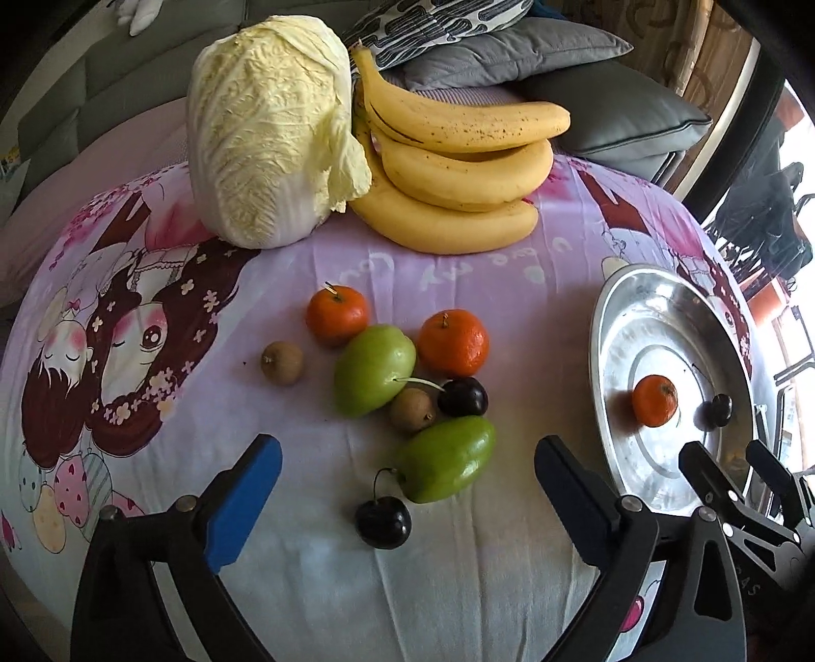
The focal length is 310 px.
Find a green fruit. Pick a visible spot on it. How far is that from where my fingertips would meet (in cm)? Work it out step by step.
Where the fingertips would meet: at (405, 431), depth: about 13.1 cm
Green fruit: at (380, 357), depth: about 15.6 cm
Ahead = object depth - fingertip depth = 15.6 - 13.1 = 2.5 cm
Right of the fingertips: about -1.2 cm
Down from the fingertips: about -3.1 cm
Total distance = sqrt(ahead^2 + right^2 + down^2) = sqrt(2.5^2 + (-1.2)^2 + (-3.1)^2) = 4.2 cm
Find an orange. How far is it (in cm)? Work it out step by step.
Location: (454, 341)
Opposite edges: (422, 327), (485, 359)
Size in pixels = sqrt((485 - 422)^2 + (359 - 327)^2) = 71 px
Real size: about 4.0 cm
Depth = focal length * real size / size in pixels = 310 * 4.0 / 71 = 17.5 cm
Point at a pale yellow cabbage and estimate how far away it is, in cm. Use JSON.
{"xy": [275, 157], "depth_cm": 13.2}
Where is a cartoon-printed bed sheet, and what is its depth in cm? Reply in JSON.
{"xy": [177, 366], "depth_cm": 17.6}
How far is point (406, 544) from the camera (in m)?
0.143
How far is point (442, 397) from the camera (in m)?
0.168
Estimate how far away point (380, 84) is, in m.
0.146
